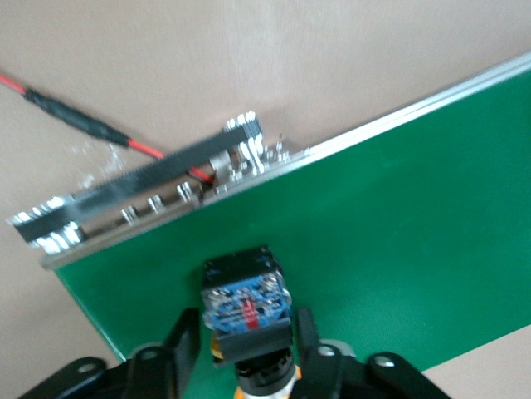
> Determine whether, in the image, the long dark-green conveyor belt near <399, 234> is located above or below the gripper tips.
Above.
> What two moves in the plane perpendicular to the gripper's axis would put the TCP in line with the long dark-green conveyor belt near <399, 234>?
Right by 78 mm; up by 46 mm.
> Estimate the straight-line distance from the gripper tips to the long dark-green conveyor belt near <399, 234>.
Roughly 91 mm.
